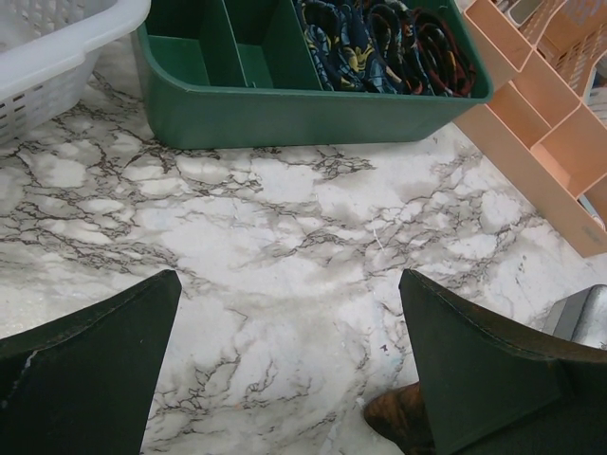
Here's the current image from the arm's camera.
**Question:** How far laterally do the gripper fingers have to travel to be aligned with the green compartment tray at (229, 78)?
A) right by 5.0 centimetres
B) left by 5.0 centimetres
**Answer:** B) left by 5.0 centimetres

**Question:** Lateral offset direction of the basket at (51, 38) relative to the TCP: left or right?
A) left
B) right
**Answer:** A) left

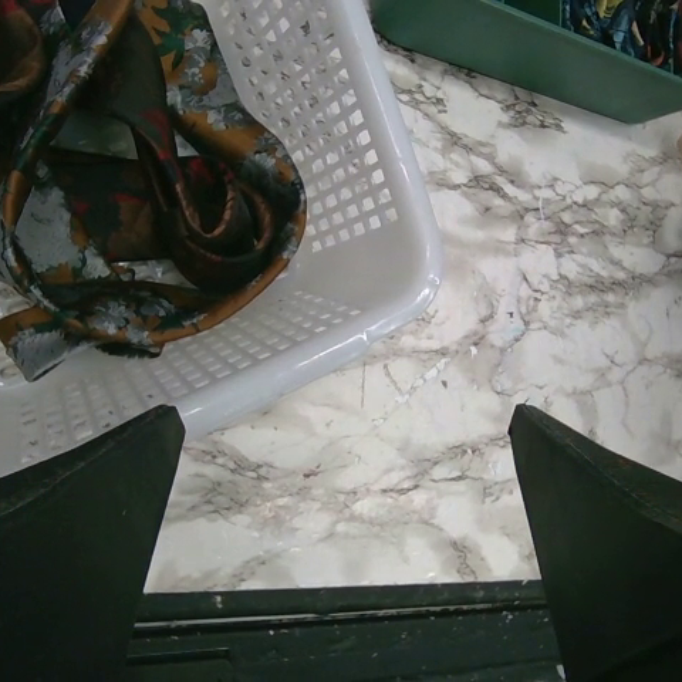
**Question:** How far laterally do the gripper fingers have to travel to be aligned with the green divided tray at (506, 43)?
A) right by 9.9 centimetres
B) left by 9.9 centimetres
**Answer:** A) right by 9.9 centimetres

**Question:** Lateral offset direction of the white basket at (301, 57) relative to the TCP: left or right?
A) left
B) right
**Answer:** A) left

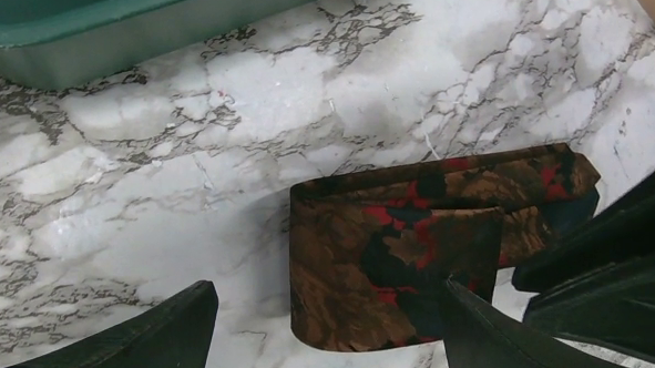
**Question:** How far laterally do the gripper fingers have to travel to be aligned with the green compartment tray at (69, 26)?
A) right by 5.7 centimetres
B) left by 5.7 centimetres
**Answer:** B) left by 5.7 centimetres

